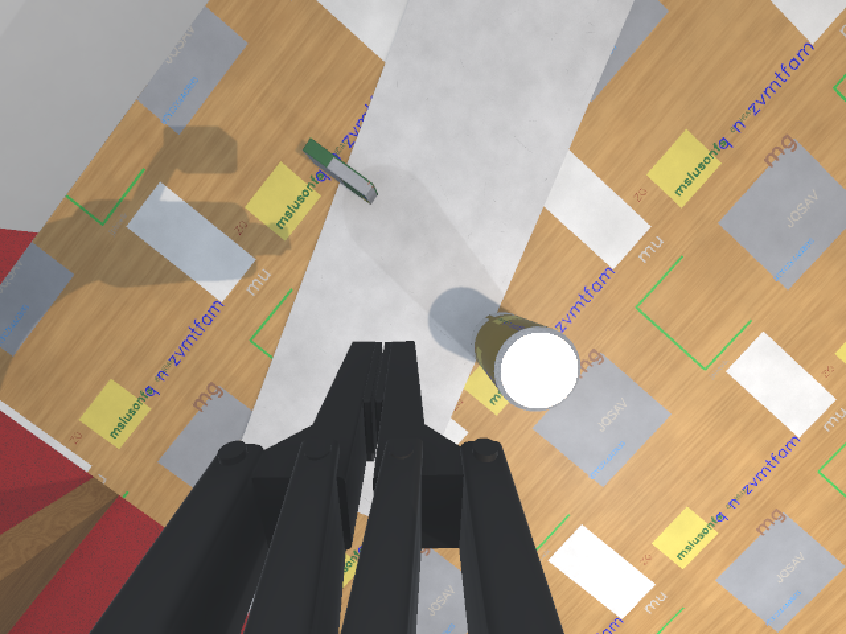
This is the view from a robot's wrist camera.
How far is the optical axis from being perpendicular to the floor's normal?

84 degrees

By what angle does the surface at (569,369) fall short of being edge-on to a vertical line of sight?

90 degrees

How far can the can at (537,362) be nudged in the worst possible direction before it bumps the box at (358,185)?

17 cm

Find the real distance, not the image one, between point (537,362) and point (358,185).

22 cm

